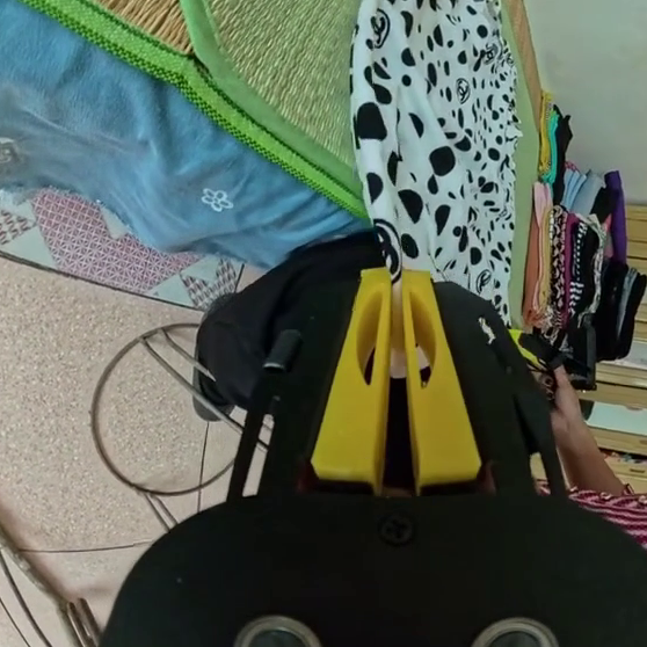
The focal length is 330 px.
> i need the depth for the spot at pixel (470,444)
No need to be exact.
approx. 6 centimetres
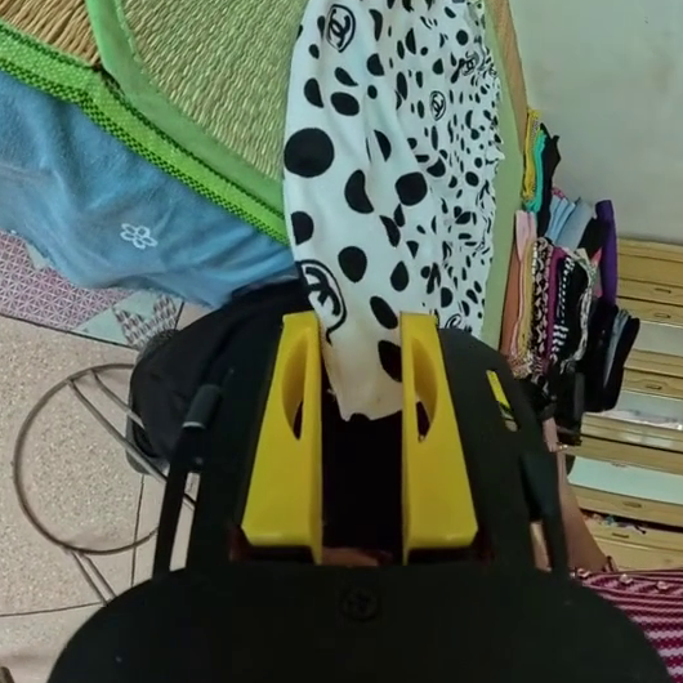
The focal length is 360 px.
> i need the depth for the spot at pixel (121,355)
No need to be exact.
approx. 68 centimetres
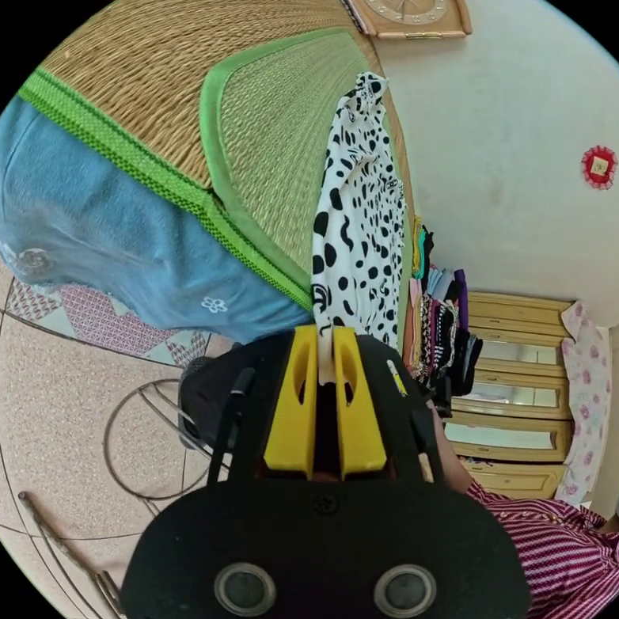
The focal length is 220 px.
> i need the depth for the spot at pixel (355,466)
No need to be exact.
approx. 6 centimetres
